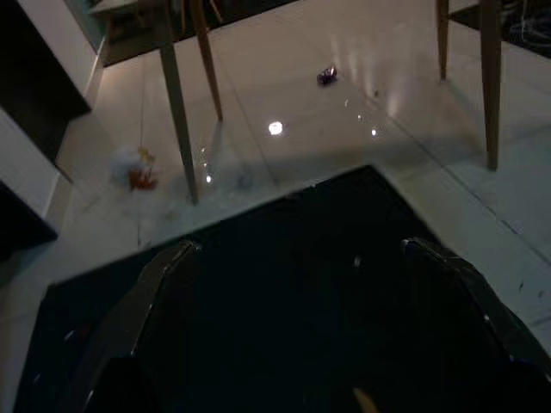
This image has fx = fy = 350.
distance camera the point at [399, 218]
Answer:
approximately 105.3 centimeters
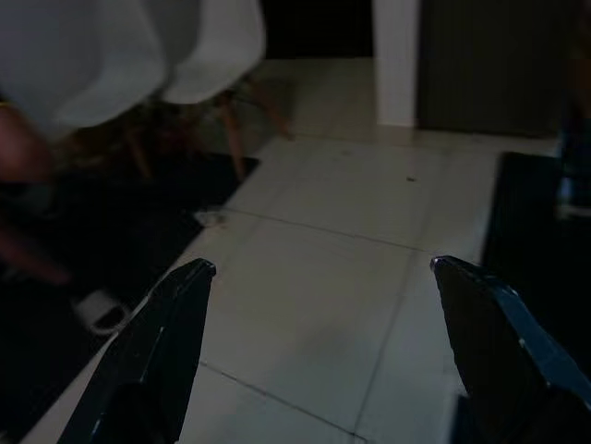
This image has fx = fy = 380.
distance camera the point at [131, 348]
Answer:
approximately 7.0 centimeters
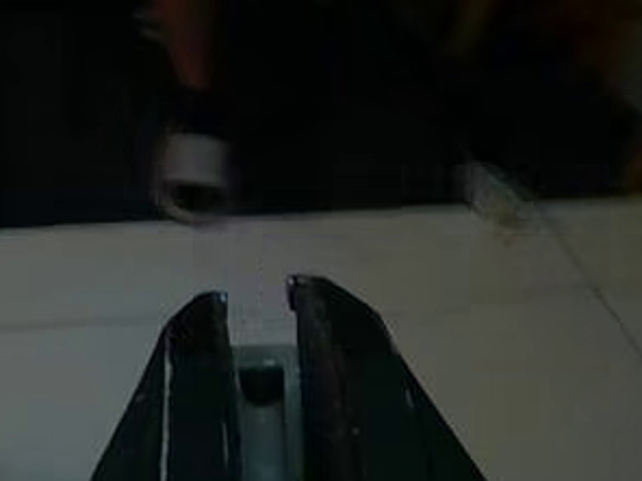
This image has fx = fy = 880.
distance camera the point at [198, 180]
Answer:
approximately 124.8 centimeters
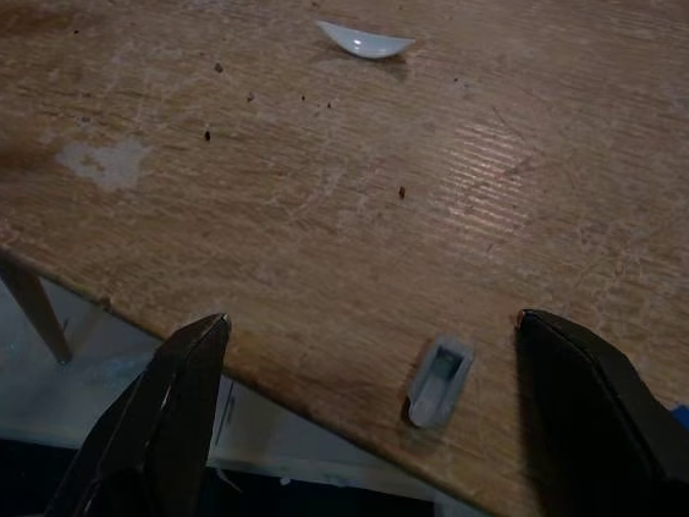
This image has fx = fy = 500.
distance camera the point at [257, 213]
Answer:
approximately 12.3 centimeters
